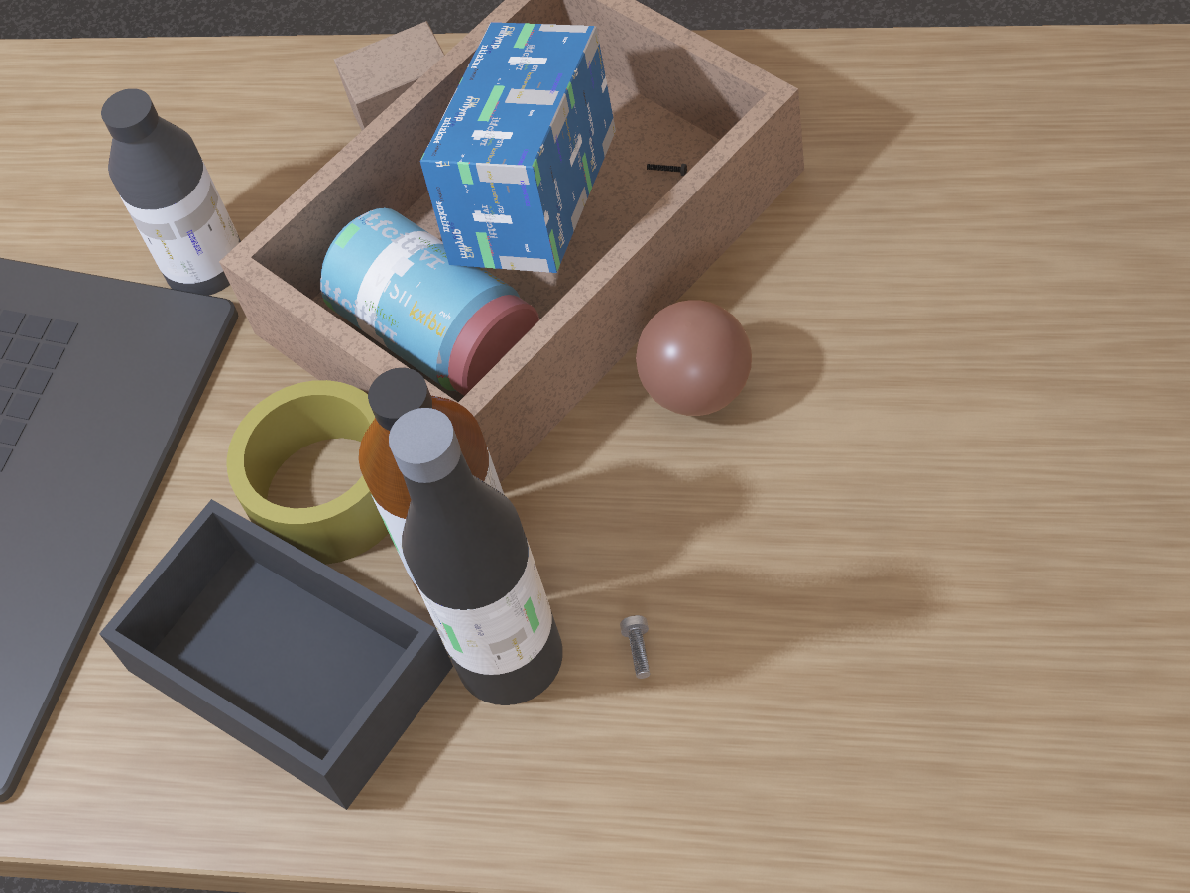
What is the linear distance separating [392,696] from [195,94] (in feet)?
1.674

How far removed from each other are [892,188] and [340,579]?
426 mm

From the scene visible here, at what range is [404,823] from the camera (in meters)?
1.042

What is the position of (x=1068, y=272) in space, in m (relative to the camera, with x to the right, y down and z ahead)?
(0.282, -0.104, 1.167)

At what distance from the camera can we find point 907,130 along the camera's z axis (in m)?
1.241

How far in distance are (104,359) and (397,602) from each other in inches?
10.31

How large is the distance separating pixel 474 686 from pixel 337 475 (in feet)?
0.580

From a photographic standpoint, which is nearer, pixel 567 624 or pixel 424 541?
pixel 424 541

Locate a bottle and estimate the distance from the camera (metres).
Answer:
(473, 567), 0.946 metres

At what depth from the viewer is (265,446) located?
3.768 feet

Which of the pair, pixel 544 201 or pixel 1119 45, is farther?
pixel 1119 45

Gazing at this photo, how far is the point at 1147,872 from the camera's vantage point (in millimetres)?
973

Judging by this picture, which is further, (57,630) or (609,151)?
(609,151)

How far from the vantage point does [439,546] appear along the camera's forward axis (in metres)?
0.937

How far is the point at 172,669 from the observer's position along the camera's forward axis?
1055mm

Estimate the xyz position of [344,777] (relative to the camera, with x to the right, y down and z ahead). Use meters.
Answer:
(-0.132, 0.174, 1.031)

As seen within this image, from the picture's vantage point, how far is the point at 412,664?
1.041 metres

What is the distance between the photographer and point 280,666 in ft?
3.602
